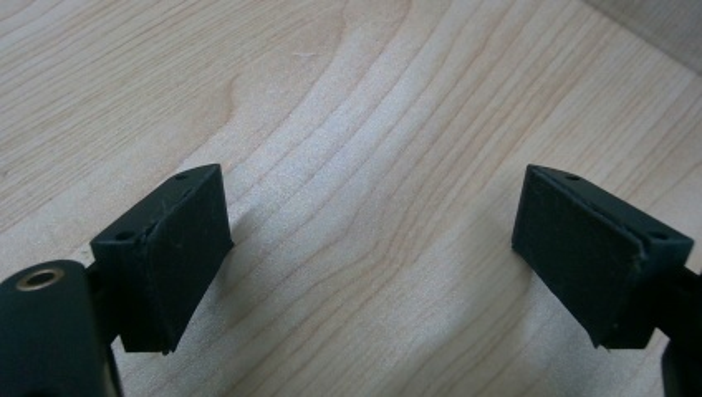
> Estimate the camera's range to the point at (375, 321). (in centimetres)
About 9.4 cm
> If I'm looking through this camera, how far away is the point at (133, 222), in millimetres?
About 61 mm
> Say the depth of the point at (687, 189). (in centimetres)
About 11.0 cm
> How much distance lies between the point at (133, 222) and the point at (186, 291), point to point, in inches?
About 0.7 in
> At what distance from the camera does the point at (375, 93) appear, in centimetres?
About 12.2 cm
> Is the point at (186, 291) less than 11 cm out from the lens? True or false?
True
